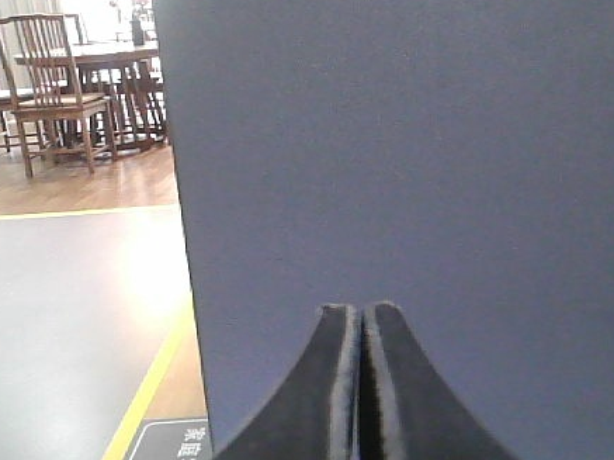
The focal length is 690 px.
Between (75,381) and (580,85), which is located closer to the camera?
(580,85)

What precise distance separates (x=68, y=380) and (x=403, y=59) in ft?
6.246

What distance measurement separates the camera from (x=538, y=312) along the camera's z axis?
557mm

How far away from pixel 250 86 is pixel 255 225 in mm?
108

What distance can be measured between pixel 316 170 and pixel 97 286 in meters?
2.451

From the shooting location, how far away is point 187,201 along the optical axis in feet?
1.774

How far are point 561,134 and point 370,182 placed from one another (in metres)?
0.148

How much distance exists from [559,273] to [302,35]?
0.895ft

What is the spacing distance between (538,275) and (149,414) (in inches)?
61.38

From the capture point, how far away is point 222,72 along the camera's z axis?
50.9 centimetres

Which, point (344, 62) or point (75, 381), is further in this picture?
point (75, 381)

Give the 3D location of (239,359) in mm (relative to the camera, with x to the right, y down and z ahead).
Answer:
(-54, 104, 583)

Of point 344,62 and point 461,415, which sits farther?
point 344,62

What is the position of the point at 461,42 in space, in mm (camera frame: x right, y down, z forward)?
(112, -136, 491)

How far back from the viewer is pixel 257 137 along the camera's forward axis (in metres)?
0.523

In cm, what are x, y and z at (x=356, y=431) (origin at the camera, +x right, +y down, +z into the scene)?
(0.7, 3.0, 10.5)

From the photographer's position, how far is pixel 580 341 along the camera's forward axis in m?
0.563

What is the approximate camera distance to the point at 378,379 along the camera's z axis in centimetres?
9.3

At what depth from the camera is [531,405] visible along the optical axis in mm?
586

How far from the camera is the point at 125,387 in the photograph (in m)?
2.068

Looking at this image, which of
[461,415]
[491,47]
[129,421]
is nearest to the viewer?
[461,415]

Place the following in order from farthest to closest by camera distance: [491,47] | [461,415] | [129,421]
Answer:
[129,421] → [491,47] → [461,415]

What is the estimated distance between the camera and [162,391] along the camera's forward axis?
2.016m
